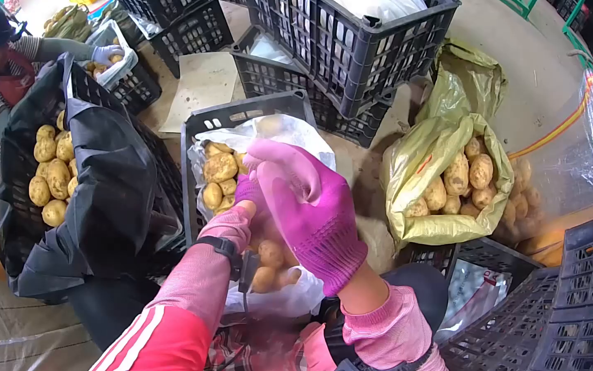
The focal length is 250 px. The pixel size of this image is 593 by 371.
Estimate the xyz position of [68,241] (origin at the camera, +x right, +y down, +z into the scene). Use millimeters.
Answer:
(-326, 82, 247)

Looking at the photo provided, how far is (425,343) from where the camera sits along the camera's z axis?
8.53 inches

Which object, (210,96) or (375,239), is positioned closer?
(375,239)

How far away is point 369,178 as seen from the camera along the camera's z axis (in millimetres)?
828

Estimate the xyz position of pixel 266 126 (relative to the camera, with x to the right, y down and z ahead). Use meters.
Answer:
(-0.076, -0.153, 0.647)

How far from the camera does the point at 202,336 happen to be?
233mm

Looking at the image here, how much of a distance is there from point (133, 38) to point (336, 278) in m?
1.53

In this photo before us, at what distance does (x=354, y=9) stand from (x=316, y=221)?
16.65 inches

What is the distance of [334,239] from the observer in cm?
19.4

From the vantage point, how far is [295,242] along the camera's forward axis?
0.20 m

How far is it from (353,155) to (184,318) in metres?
0.74

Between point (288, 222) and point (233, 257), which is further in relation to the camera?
point (233, 257)

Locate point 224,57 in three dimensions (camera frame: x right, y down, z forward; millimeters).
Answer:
(-302, -556, 969)

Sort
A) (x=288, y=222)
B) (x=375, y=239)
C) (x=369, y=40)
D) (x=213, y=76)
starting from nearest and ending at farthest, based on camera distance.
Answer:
(x=288, y=222)
(x=369, y=40)
(x=375, y=239)
(x=213, y=76)

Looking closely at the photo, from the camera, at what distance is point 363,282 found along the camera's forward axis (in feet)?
0.76

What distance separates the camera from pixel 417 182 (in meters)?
0.45

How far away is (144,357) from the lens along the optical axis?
0.16 m

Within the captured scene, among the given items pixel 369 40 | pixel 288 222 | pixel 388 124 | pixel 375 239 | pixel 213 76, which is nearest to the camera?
pixel 288 222

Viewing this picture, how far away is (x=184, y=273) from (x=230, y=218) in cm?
15.1

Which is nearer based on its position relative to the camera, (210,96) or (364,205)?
(364,205)

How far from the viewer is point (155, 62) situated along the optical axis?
105.0cm

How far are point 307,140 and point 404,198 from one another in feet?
0.83

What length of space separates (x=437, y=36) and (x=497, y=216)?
0.44 meters
